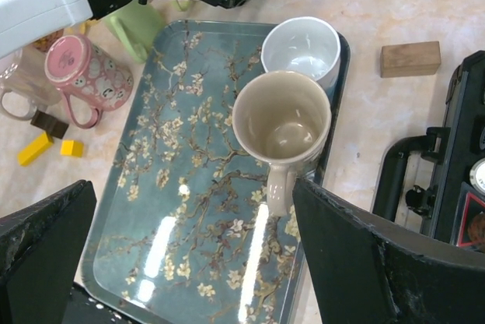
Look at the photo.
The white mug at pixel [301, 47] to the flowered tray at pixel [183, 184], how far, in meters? 0.25 meters
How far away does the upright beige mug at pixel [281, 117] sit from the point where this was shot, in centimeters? 43 centimeters
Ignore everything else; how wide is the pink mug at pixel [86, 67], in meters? 0.09 meters
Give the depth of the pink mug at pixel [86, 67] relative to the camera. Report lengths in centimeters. 48 centimeters
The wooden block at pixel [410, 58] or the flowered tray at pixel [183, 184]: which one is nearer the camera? The wooden block
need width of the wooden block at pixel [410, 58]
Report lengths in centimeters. 4 centimeters
